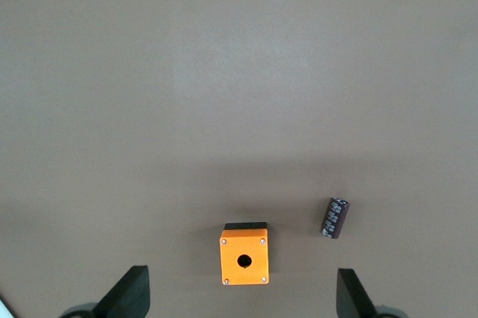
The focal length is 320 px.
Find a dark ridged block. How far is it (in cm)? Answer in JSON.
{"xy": [335, 219], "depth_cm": 51.1}
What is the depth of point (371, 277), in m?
0.56
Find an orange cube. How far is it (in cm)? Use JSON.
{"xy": [242, 256], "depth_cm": 49.4}
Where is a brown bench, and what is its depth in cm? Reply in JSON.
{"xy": [265, 75], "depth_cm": 50.0}
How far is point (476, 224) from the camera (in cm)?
53.9
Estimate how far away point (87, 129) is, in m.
0.51
